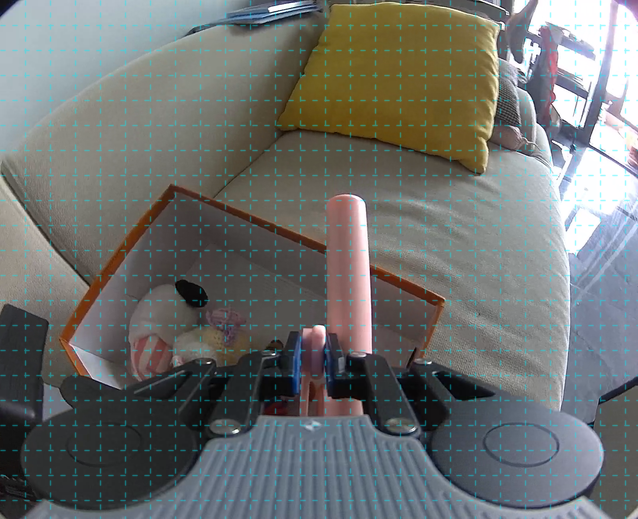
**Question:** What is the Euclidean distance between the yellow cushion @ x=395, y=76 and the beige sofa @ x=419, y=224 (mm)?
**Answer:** Estimated: 348 millimetres.

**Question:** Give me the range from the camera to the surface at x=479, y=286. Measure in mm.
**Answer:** 327 millimetres or so.

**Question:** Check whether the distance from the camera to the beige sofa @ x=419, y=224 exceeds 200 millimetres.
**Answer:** Yes

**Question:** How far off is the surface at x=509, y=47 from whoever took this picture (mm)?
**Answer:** I'd say 857 millimetres.

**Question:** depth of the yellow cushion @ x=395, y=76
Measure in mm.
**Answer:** About 505 millimetres.

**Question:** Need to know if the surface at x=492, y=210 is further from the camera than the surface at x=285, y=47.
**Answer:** No

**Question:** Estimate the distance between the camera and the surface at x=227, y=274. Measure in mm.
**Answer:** Approximately 351 millimetres.

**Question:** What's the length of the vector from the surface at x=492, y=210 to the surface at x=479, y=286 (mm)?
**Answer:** approx 156 millimetres

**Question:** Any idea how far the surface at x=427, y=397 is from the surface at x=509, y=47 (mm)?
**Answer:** Just about 1553 millimetres.

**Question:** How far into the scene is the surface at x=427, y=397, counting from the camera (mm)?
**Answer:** I'd estimate 69 millimetres.

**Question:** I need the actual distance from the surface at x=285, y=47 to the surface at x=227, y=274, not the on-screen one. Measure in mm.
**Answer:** It comes to 590 millimetres.

